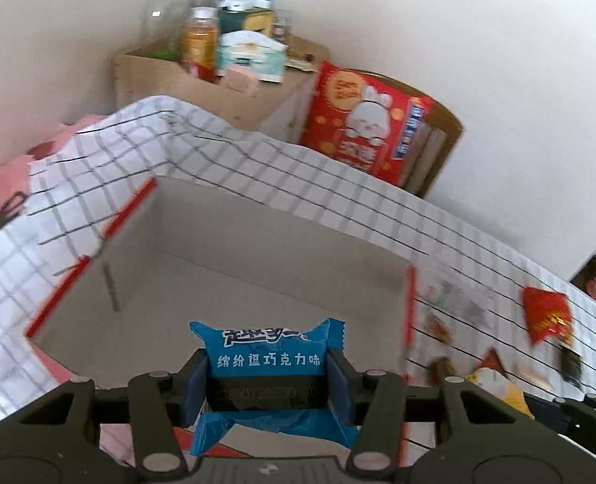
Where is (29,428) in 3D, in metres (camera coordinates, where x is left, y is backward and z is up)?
(0.058, -0.053, -0.040)

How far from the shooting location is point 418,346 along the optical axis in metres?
0.396

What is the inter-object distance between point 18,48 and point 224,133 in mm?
404

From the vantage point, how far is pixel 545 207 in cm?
109.6

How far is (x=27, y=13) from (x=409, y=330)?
26.71 inches

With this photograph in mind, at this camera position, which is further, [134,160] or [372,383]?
[134,160]

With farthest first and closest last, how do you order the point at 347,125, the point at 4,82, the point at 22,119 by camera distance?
1. the point at 347,125
2. the point at 22,119
3. the point at 4,82

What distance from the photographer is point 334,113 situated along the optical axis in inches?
39.47

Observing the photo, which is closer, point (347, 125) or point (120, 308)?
point (120, 308)

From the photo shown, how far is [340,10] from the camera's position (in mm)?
942

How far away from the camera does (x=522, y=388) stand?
385 millimetres

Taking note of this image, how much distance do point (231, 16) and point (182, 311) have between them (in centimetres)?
74.1

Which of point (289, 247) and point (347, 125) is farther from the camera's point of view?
point (347, 125)

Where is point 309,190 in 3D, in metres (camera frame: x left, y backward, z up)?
(-0.019, -0.551, 0.079)

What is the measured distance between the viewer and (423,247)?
524 millimetres

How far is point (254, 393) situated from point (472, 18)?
1148 millimetres

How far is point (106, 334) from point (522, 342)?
545mm

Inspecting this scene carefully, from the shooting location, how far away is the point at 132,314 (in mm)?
336

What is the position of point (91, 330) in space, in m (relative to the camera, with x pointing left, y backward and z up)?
(0.189, -0.283, -0.079)

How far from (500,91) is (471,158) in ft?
0.869

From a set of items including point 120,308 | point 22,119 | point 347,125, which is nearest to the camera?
point 120,308

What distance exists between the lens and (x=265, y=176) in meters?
0.552

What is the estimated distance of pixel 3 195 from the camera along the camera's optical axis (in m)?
0.392
